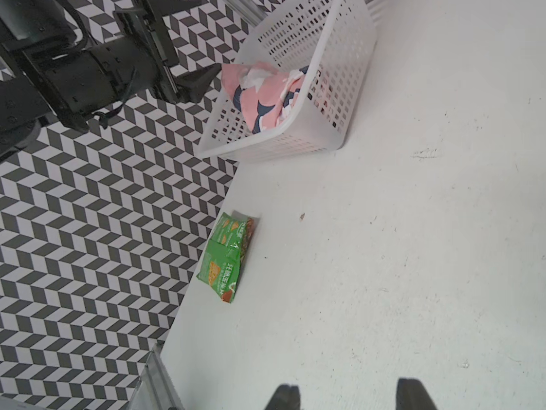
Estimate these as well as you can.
Question: In which direction and by how much should the end effector translate sideways to align with the fabric @ (261, 90)?
(A) right 7.9 cm
(B) left 7.9 cm
Answer: B

Question: find the forward offset of the fabric @ (261, 90) from the fingertips along the tool axis
(A) 70.3 cm
(B) 43.7 cm
Answer: B

